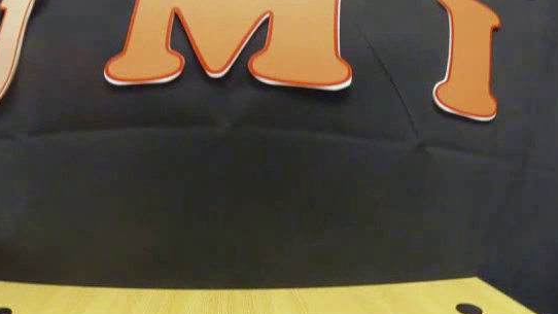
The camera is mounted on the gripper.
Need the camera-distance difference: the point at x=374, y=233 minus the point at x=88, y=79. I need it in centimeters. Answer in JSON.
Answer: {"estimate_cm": 8.2}
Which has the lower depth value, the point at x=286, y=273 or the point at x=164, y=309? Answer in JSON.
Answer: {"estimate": "point at x=164, y=309"}
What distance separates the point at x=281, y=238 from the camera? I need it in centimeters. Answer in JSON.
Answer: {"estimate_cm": 52.6}
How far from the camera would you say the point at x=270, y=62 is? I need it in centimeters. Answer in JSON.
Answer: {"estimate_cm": 50.0}
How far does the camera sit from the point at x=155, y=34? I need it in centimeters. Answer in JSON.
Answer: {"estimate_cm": 47.4}
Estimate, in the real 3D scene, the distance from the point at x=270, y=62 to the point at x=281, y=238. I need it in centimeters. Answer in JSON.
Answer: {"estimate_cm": 32.4}
